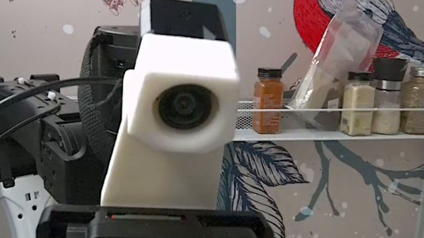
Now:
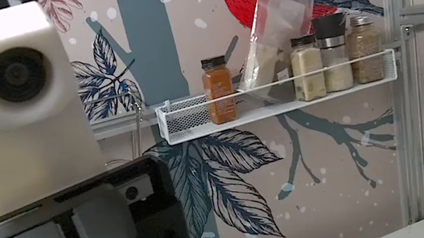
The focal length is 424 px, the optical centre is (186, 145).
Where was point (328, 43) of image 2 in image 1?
[385, 85]
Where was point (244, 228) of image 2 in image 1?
out of view
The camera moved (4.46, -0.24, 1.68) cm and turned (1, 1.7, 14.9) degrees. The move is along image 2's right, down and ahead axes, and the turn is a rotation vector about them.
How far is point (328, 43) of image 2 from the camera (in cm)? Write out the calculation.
Match in image 1: (385, 85)
Lens distortion: small, but non-square pixels can throw off triangulation
Estimated depth: about 75.4 cm
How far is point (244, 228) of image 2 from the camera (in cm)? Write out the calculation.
Match in image 1: out of view, so can't triangulate
Estimated depth: about 89.0 cm
